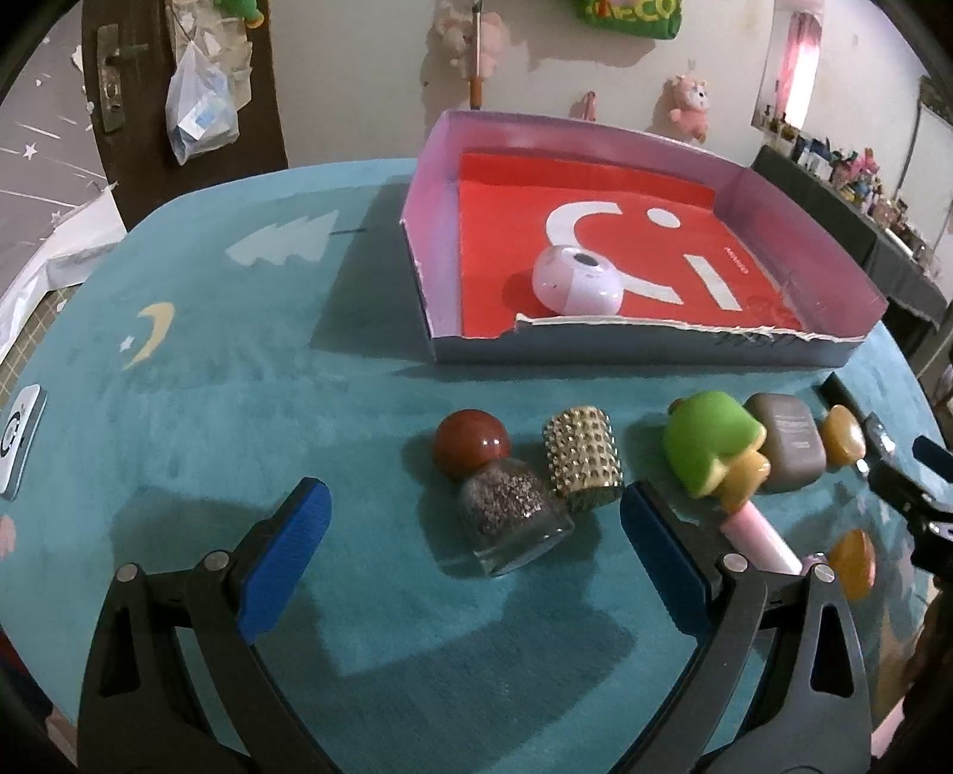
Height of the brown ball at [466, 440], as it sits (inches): 1
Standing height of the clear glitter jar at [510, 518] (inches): 1
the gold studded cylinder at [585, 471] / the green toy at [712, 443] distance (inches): 2
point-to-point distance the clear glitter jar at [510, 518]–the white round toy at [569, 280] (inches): 4
